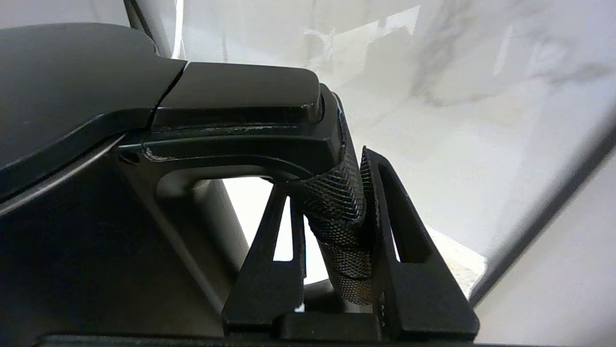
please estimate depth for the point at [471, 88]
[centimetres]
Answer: 25.1 centimetres.
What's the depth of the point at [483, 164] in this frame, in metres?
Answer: 0.279 metres.
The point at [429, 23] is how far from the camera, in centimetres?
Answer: 24.3 centimetres.
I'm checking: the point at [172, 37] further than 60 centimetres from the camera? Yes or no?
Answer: No.
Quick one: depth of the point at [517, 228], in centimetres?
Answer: 29.0 centimetres.
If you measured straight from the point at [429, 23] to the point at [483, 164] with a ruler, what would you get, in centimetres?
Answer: 13.1 centimetres.
